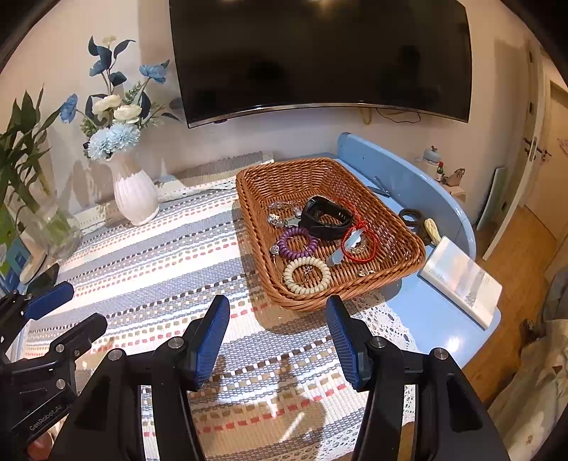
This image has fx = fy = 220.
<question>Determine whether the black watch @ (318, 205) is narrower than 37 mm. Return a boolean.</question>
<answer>False</answer>
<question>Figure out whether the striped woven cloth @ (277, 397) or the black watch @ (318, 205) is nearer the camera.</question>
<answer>The nearer one is the striped woven cloth.</answer>
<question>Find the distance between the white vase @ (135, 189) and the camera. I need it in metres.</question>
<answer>Estimated at 0.351 m.</answer>
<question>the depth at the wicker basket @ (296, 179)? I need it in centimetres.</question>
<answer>Around 40.8 cm.</answer>
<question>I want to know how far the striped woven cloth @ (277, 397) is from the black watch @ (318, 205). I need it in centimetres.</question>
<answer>24.7 cm or so.</answer>
